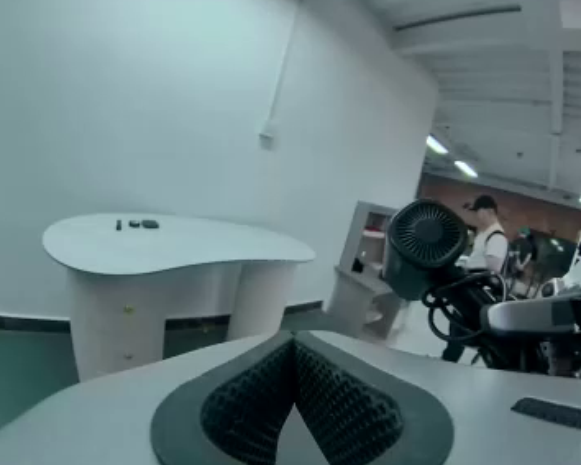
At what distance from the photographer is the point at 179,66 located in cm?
100.6

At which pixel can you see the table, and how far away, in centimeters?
(182, 237), 100.4 centimeters

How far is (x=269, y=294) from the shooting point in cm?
124.4

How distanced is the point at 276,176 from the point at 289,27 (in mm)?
953

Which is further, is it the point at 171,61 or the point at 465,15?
the point at 465,15

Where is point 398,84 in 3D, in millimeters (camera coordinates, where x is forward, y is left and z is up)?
(1917, -985, 1322)

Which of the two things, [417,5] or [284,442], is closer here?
[284,442]

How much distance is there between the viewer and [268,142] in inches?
56.24

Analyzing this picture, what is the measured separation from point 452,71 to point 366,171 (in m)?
1.593

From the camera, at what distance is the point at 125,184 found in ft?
3.496

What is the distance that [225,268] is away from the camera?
5.031 feet

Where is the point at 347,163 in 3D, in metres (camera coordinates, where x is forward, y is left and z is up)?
(1.856, -0.444, 0.534)

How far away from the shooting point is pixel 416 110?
2.184m

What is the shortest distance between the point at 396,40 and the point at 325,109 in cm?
109.1

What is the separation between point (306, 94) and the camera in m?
1.454

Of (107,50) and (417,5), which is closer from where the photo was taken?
(107,50)

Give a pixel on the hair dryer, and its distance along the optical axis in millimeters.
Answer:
(425, 245), 207 millimeters

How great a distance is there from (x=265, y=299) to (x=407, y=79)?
7.504ft

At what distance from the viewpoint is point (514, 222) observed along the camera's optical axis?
13.390 ft
